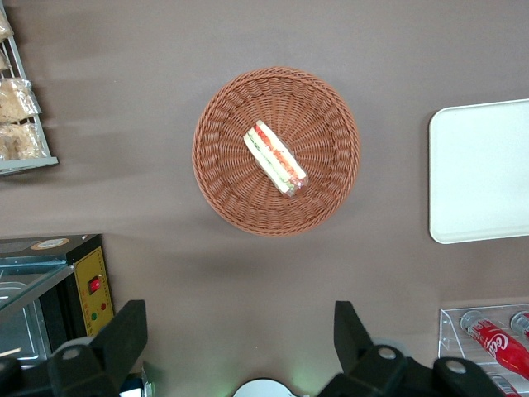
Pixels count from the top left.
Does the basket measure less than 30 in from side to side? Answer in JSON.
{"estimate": true}

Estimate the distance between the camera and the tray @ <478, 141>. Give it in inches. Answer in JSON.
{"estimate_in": 23.8}

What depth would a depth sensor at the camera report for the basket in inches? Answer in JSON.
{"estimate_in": 22.9}

